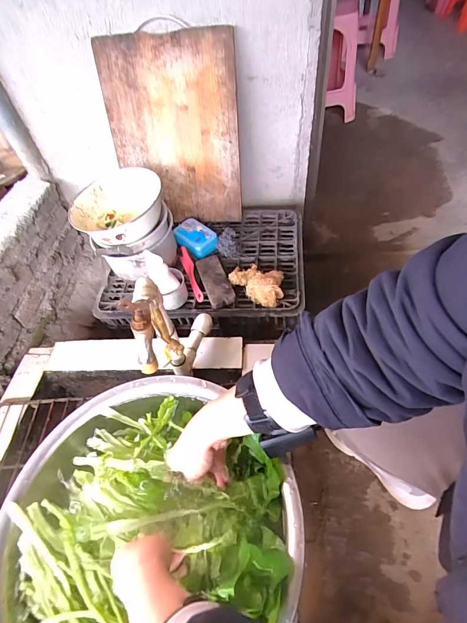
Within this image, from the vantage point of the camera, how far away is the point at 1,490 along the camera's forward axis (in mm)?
611

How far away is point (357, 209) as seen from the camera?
1.371 meters

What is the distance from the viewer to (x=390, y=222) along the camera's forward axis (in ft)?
4.287

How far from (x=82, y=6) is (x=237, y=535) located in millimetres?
957

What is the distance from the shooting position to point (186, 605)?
0.291 metres

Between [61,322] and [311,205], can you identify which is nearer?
[61,322]

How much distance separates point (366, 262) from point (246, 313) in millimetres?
659

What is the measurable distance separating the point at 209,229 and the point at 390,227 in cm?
77.4

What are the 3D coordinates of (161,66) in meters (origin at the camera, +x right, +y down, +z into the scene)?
(-0.154, -0.522, 0.733)

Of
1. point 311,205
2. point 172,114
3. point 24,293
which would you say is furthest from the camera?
point 311,205

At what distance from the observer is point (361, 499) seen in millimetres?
747

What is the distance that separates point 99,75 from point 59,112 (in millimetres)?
166

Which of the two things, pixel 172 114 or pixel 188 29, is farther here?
pixel 172 114

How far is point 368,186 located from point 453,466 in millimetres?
1339

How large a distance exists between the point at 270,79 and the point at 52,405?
0.869 m

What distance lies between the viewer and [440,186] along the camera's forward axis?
140.7 centimetres

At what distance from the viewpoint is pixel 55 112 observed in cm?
84.8

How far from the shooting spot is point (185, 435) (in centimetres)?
44.1

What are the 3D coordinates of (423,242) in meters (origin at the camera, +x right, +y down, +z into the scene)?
(0.670, -0.245, 1.212)

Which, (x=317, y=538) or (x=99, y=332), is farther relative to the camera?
(x=99, y=332)

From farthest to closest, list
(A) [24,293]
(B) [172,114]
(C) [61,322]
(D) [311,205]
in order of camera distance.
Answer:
(D) [311,205] → (C) [61,322] → (A) [24,293] → (B) [172,114]

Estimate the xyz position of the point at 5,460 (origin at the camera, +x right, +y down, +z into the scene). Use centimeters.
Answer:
(-42.0, 27.4, 63.2)

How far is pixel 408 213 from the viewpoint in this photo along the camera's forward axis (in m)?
1.314
